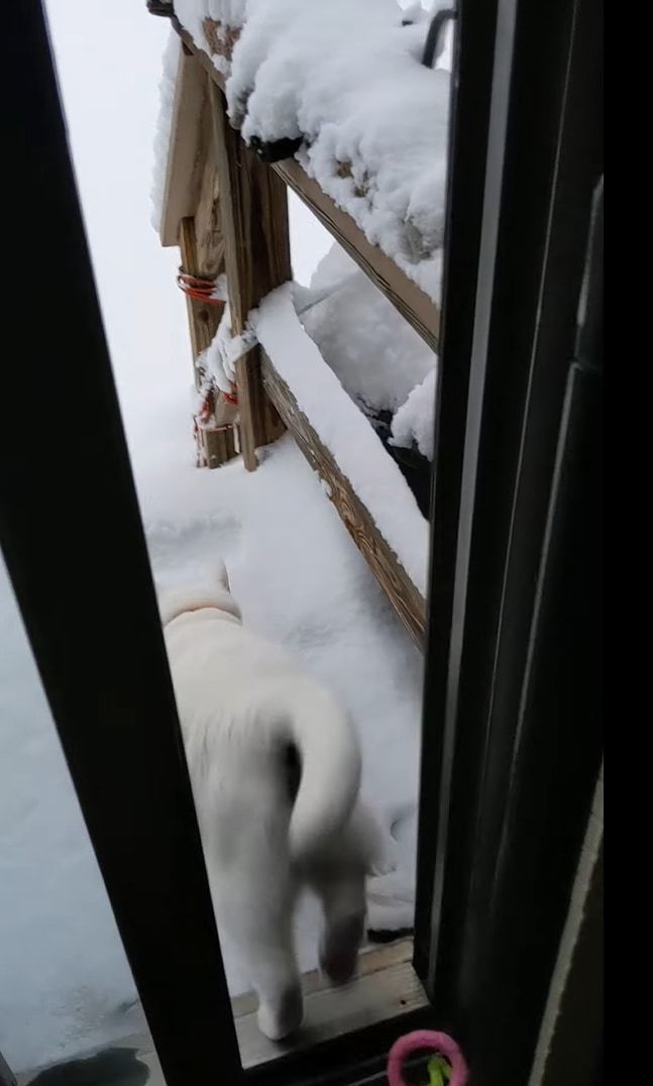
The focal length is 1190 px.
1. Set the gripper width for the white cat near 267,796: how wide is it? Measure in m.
0.152 meters.
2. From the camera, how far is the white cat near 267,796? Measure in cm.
106.5 centimeters.
